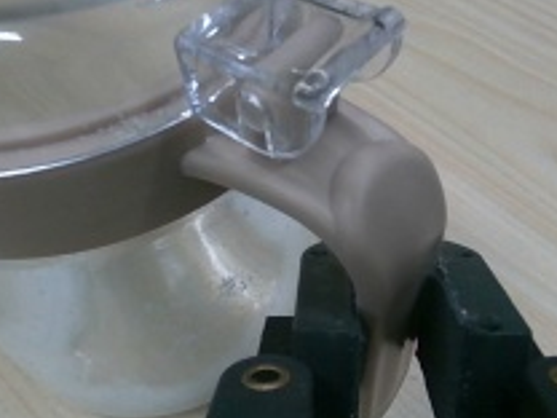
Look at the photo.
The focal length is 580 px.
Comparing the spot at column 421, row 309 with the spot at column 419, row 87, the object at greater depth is the spot at column 419, row 87.
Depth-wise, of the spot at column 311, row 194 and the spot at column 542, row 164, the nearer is the spot at column 311, row 194.
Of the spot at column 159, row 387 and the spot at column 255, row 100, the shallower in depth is the spot at column 255, row 100.
